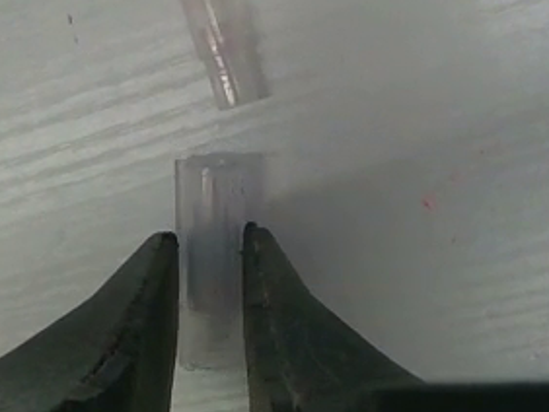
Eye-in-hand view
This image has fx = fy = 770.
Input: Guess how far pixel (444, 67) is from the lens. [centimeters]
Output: 14.0 cm.
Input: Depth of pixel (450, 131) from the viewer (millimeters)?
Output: 143 mm.
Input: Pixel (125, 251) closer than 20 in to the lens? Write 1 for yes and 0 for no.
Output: 1
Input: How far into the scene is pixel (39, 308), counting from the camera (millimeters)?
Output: 162 mm.
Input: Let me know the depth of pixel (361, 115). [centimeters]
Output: 14.4 cm.
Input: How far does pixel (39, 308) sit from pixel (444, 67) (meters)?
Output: 0.096 m.
